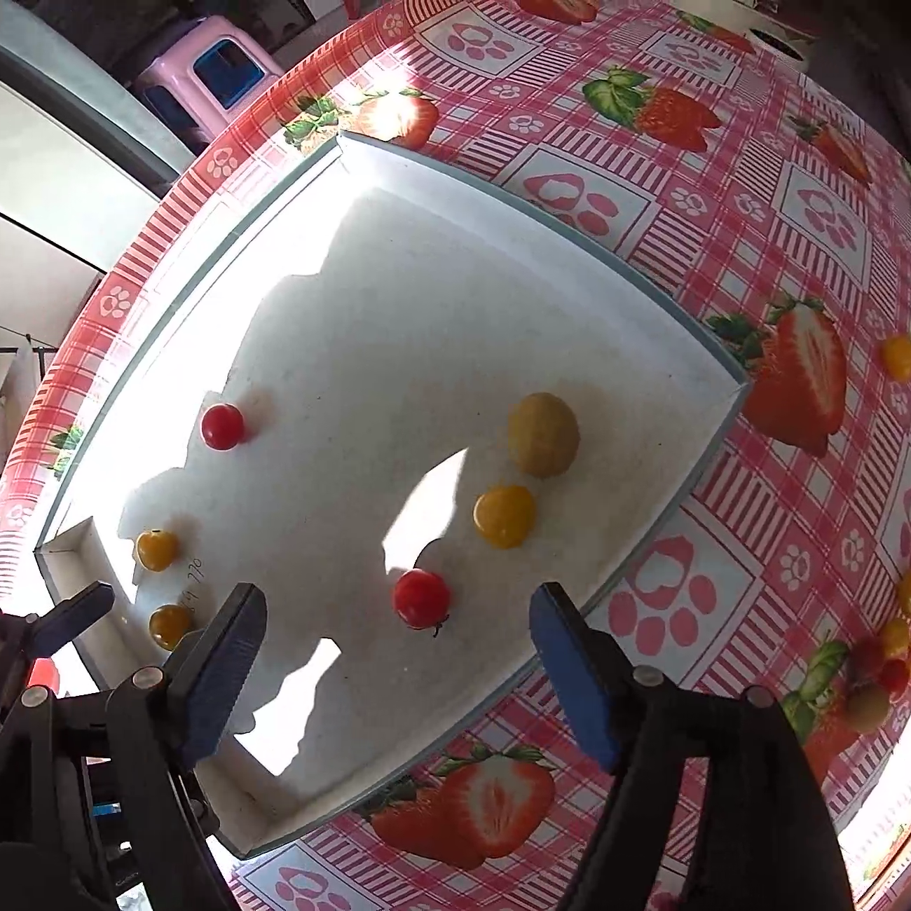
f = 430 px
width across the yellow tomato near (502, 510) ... 2.1 centimeters
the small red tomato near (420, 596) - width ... 2.0 centimeters
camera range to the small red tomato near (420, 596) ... 14.5 centimeters
